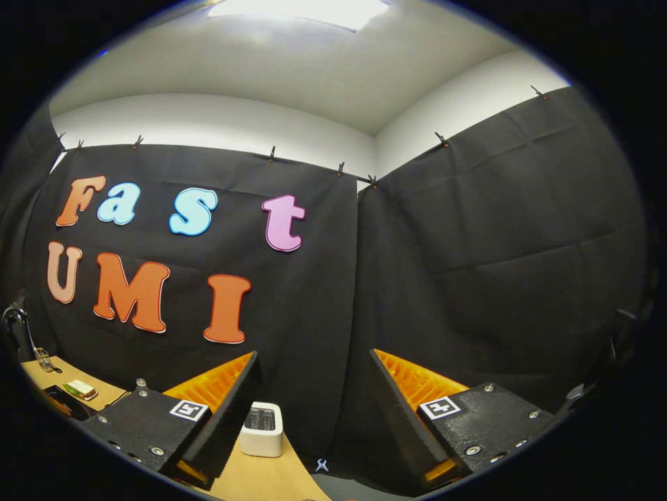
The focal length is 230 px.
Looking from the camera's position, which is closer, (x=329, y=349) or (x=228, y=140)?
(x=329, y=349)

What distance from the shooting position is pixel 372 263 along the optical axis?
2.970 feet

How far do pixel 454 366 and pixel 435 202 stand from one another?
0.603 m

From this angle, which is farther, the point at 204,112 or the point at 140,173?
the point at 204,112

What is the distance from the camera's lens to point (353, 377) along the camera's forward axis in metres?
0.751

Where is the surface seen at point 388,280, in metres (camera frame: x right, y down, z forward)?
(0.210, 0.129, 0.823)

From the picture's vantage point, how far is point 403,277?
76.8 cm

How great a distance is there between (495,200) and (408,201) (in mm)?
381

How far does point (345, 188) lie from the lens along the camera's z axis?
102.2 cm

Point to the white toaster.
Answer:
(261, 428)

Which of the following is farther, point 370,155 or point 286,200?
point 370,155

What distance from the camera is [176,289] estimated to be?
0.610 metres

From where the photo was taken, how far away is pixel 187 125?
1568 mm

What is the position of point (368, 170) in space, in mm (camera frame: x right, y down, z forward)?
(383, -948, 2190)

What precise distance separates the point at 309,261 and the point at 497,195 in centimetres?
70.6

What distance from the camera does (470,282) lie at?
53.3 centimetres

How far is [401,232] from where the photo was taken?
0.828 metres

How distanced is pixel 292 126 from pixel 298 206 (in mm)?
1757
